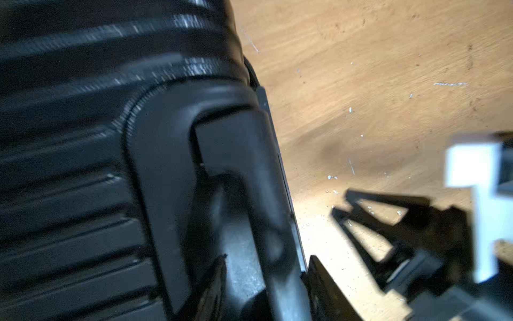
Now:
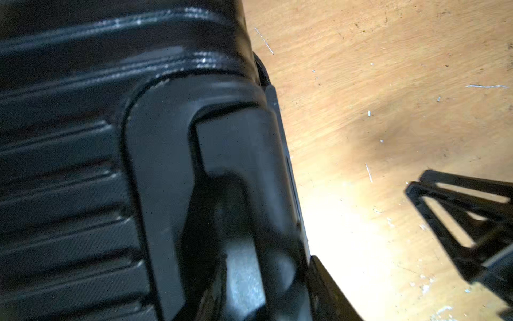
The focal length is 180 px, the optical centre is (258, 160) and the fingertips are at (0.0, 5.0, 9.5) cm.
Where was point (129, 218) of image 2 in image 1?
[134, 219]
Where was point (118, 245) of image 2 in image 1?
[124, 244]
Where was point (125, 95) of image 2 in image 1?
[125, 100]
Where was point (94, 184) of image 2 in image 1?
[98, 187]
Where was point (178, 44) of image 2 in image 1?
[175, 50]
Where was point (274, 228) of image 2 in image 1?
[271, 219]
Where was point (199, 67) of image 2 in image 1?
[196, 73]
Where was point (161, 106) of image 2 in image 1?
[161, 110]
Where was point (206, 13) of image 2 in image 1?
[200, 20]
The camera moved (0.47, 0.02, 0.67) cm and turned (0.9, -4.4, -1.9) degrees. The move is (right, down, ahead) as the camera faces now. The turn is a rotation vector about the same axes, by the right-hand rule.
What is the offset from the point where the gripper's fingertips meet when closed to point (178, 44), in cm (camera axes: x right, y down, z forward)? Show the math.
Same point in image 1: (175, 50)
Lens distortion: small
Without the rotation = (175, 50) rotated by (-0.9, 4.4, 1.9) degrees = (195, 55)
Disparity in x = 195 - 178 = 17 px
Pixels from centre = 195 - 258 = -63 px
Depth = (focal length * move right - pixels from centre * move ahead) / disparity = (180 * 0.47 - (-63) * 0.67) / 17 = (84.6 - (-42.21)) / 17 = 126.81 / 17 = 7.5 cm
Right of the camera: about -3.3 cm
Down from the camera: about -4.5 cm
Offset = (right, down, depth) - fingertips = (-3.3, -4.5, 7.5) - (0.0, 5.0, 9.5) = (-3.3, -9.5, -2.0) cm
Would closing now pinch that exact spot? no
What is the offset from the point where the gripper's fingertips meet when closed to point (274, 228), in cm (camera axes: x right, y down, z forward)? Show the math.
Same point in image 1: (271, 219)
Lens distortion: small
Without the rotation = (271, 219) rotated by (-0.9, 4.4, 1.9) degrees = (283, 223)
Disparity in x = 283 - 274 = 9 px, too small to triangulate
Depth: about 8.6 cm
Right of the camera: about 0.8 cm
Down from the camera: about 3.0 cm
Offset = (right, down, depth) - fingertips = (0.8, 3.0, 8.6) - (0.0, 5.0, 9.5) = (0.8, -2.0, -0.9) cm
Would closing now pinch that exact spot? no
